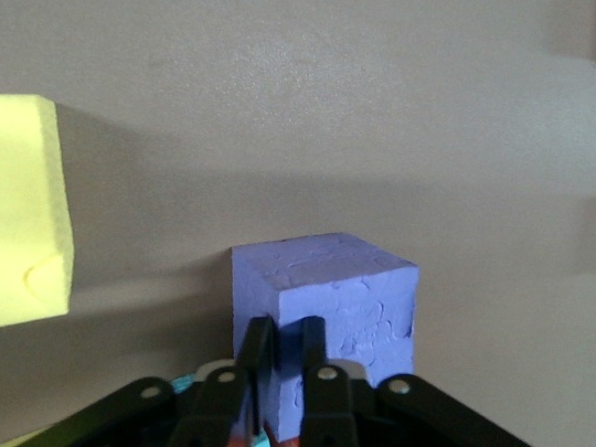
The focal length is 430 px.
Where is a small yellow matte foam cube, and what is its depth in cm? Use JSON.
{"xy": [16, 221], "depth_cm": 10.9}
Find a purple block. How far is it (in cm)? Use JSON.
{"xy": [333, 276], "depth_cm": 16.4}
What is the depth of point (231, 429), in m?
0.09
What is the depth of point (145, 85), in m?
0.17
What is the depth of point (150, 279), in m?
0.18
